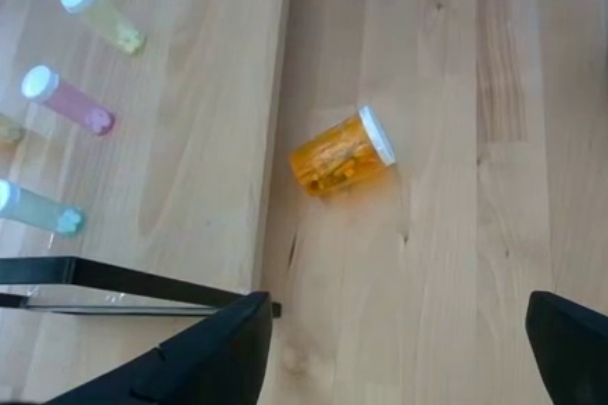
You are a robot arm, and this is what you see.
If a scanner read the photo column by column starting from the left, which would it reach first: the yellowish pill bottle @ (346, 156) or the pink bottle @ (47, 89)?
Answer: the pink bottle
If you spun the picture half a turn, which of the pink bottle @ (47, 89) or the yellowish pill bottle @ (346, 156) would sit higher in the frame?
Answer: the yellowish pill bottle
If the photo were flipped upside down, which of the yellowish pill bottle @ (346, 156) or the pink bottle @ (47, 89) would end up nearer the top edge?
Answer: the yellowish pill bottle
